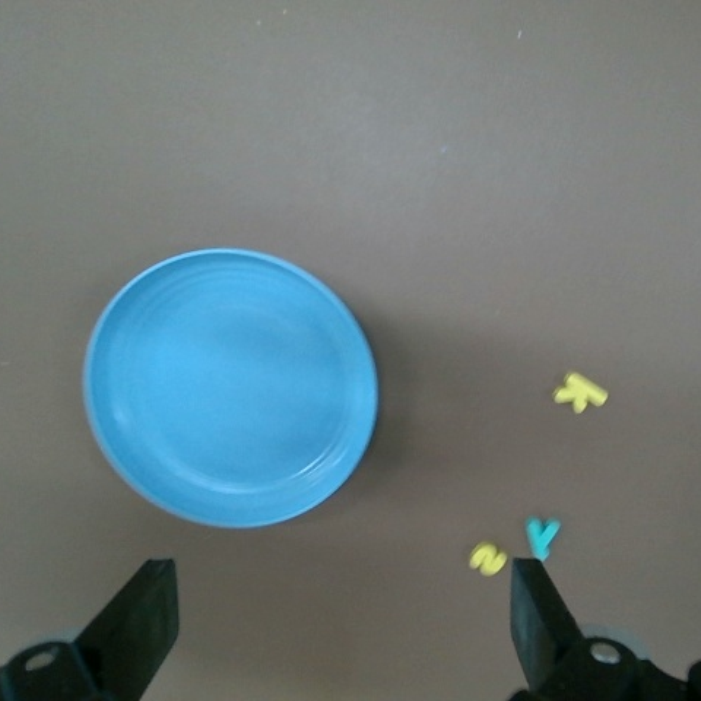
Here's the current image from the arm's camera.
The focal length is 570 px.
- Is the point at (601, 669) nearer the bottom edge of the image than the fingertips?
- Yes
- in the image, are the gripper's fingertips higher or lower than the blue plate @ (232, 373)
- Lower
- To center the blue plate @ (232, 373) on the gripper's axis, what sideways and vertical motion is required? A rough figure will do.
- Left: 10 centimetres / up: 3 centimetres
